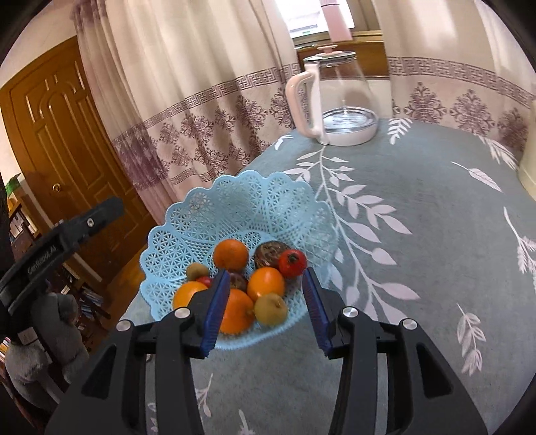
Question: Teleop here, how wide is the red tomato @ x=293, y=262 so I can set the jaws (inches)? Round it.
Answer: roughly 1 in

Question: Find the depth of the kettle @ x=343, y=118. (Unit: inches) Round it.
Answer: roughly 15 in

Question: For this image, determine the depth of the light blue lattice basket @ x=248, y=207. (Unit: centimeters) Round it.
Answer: roughly 28 cm

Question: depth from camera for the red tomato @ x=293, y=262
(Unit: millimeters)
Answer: roughly 185 mm

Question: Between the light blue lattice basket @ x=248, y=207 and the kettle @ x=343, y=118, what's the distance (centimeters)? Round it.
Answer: roughly 30 cm

